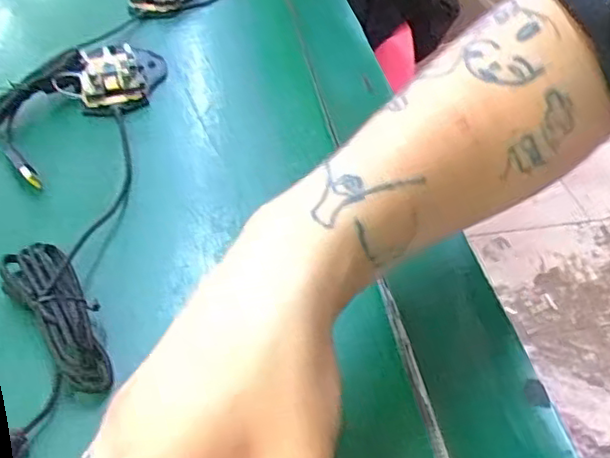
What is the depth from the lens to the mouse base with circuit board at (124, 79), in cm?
52.5
